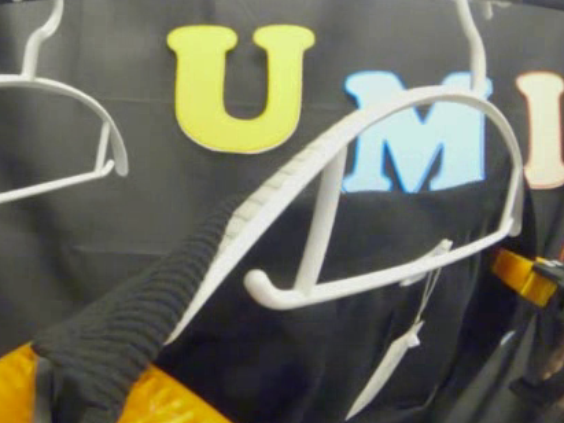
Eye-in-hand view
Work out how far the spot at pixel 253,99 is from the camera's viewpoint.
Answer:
~92.9 cm
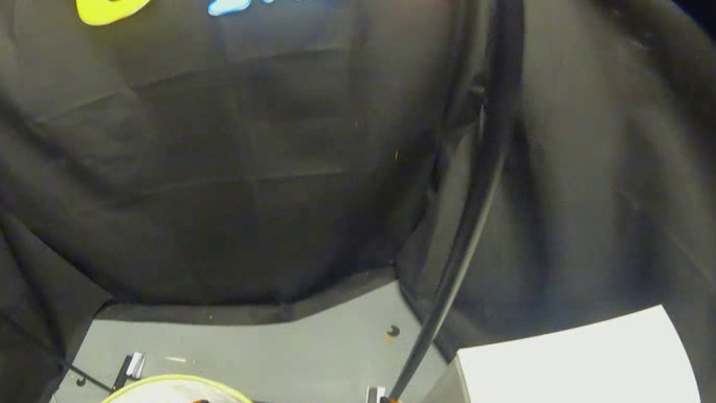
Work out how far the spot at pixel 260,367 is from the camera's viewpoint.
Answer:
~90.2 cm
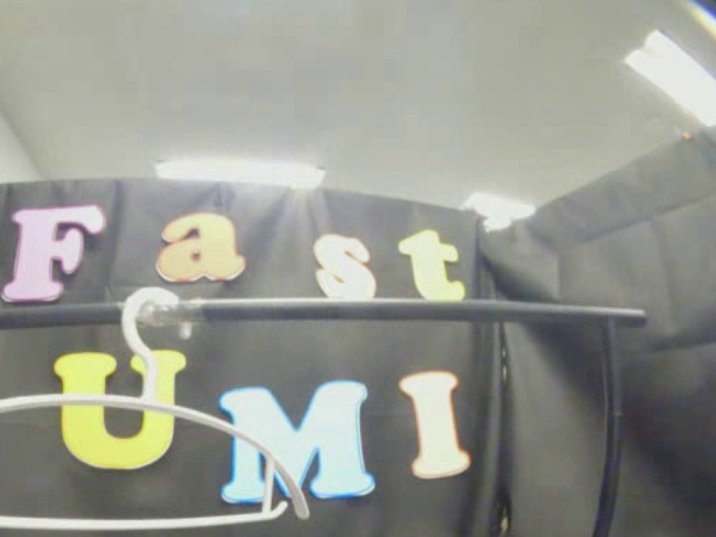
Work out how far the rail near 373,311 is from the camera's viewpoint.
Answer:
~35.5 cm
